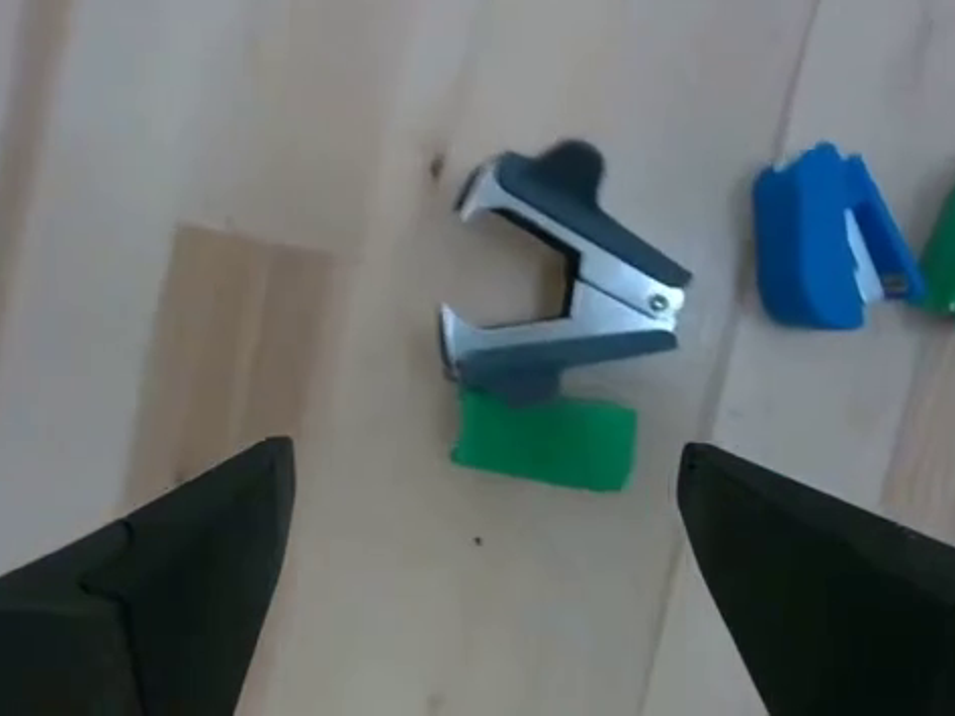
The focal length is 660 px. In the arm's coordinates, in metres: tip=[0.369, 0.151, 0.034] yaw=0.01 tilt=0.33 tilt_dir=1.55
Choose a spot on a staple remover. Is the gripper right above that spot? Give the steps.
Staple remover: pixel (575, 255)
Spot straight below the gripper: (479, 440)
Gap right in the picture: about 0.020 m
Gap up in the picture: about 0.039 m
Picture right, in the arm's axes = (cos(yaw), sin(yaw)) = (cos(0.01), sin(0.01)) = (1.000, 0.010)
Picture up, in the arm's axes = (-sin(yaw), cos(yaw)) = (-0.010, 1.000)
Move = gap right * picture right + gap up * picture up = 0.020 * (1.000, 0.010) + 0.039 * (-0.010, 1.000) = (0.020, 0.039) m
Goal = tip + move = (0.369, 0.151) + (0.020, 0.039) = (0.389, 0.190) m
Distance to move = sqrt(0.020^2 + 0.039^2) = 0.044 m
Lined up (within 0.02 m)? 0.044 >= 0.02, so no
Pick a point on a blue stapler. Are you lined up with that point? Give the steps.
Blue stapler: pixel (816, 237)
Spot straight below the gripper: (479, 440)
Gap right in the picture: about 0.070 m
Gap up in the picture: about 0.042 m
Picture right, in the arm's axes = (cos(yaw), sin(yaw)) = (cos(0.01), sin(0.01)) = (1.000, 0.010)
Picture up, in the arm's axes = (-sin(yaw), cos(yaw)) = (-0.010, 1.000)
Move = gap right * picture right + gap up * picture up = 0.070 * (1.000, 0.010) + 0.042 * (-0.010, 1.000) = (0.070, 0.043) m
Goal = tip + move = (0.369, 0.151) + (0.070, 0.043) = (0.439, 0.194) m
Distance to move = sqrt(0.070^2 + 0.043^2) = 0.082 m
Lined up (within 0.02 m)? 0.082 >= 0.02, so no
